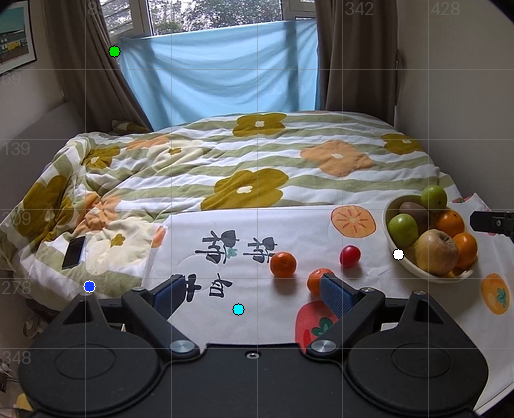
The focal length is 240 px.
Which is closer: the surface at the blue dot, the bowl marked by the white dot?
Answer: The bowl marked by the white dot
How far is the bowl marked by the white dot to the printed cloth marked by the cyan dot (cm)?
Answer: 23.9 cm
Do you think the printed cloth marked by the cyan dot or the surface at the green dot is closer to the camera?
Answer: The printed cloth marked by the cyan dot
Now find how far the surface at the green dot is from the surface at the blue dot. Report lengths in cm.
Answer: 150.6 cm
